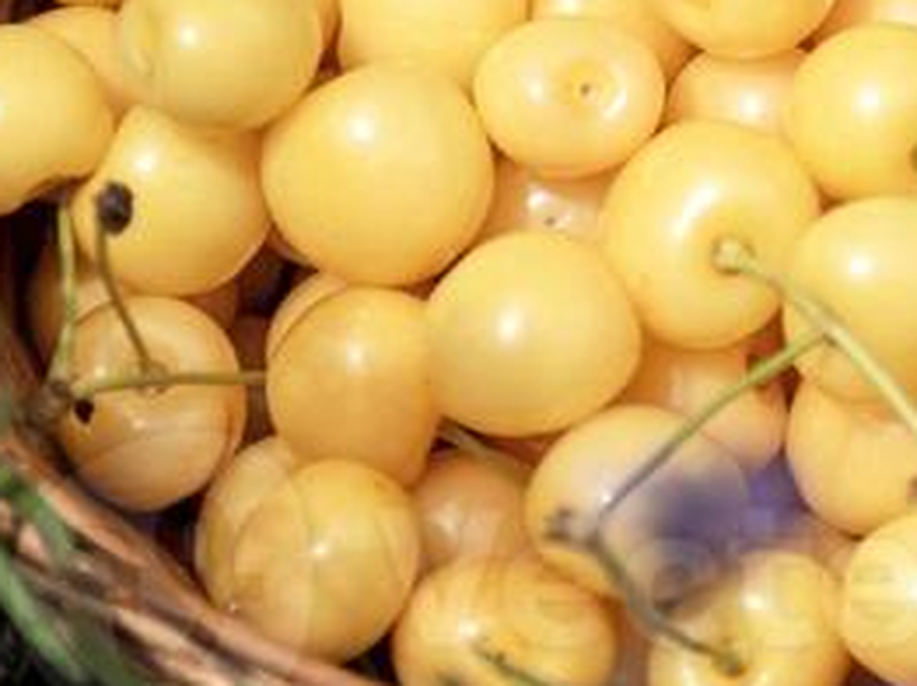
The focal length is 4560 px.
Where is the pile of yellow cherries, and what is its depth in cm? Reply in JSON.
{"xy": [659, 131], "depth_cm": 47.8}
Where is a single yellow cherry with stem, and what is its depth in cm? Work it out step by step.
Pixel: (379, 176)
Endpoints: (267, 204), (488, 141)
Size in pixels = √((488 − 267)² + (204 − 141)²) = 230 px
Physical size ≈ 2.3 cm
Depth = focal length × physical size / size in pixels = 4560 × 2.3 / 230 = 45.6 cm
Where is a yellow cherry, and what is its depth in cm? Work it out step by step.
Pixel: (705, 229)
Endpoints: (670, 341), (743, 127)
Size in pixels = √((743 − 670)² + (341 − 127)²) = 226 px
Physical size ≈ 2.2 cm
Depth = focal length × physical size / size in pixels = 4560 × 2.2 / 226 = 44.4 cm
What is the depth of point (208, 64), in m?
0.451
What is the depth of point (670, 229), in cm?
45.3
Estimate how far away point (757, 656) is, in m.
0.434
